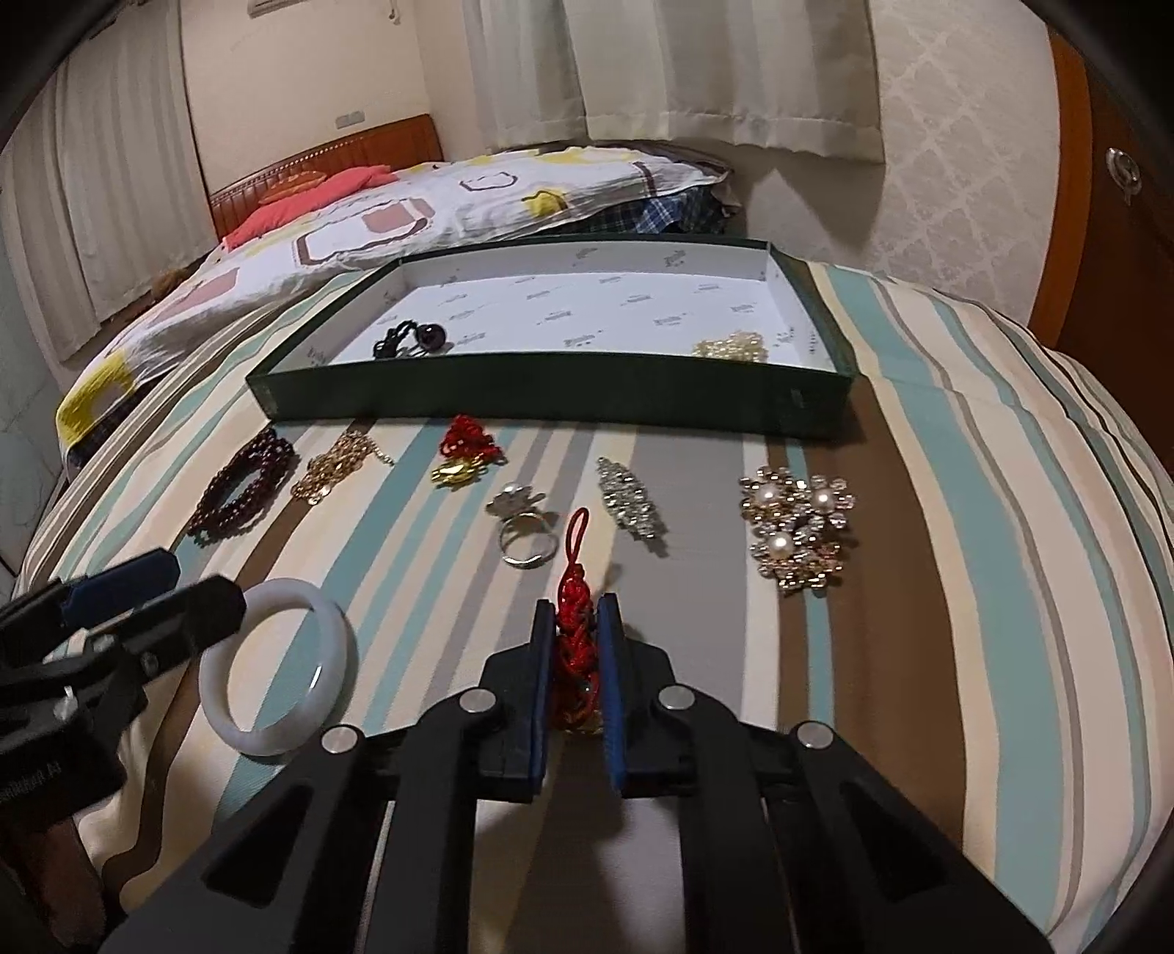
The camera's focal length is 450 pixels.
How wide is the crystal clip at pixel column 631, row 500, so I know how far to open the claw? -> 1.6cm
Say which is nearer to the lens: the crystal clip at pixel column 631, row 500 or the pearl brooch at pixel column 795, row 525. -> The pearl brooch
